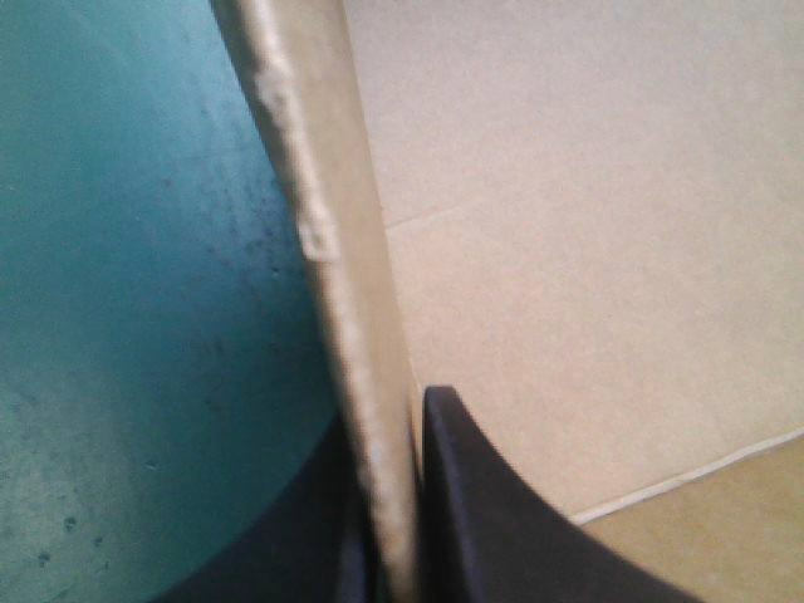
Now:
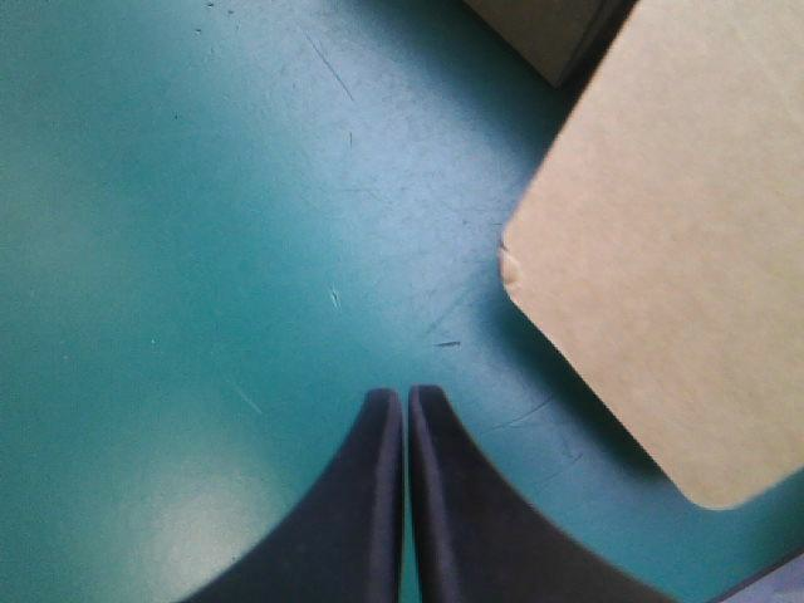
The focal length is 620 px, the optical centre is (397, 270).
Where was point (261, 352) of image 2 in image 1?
out of view
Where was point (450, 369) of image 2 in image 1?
out of view
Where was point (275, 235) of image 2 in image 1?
out of view
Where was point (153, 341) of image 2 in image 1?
out of view
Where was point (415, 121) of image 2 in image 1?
out of view
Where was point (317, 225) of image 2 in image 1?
out of view
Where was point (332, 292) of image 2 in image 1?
out of view
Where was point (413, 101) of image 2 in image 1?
out of view
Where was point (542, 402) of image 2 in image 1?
out of view
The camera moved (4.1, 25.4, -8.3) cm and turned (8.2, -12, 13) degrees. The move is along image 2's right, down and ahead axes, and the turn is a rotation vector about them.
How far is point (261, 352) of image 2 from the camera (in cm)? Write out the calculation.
Match in image 1: out of view, so can't triangulate
Depth by eye ≈ 25.9 cm
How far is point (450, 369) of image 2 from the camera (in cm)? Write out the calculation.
Match in image 1: out of view, so can't triangulate
Depth by eye ≈ 25.2 cm
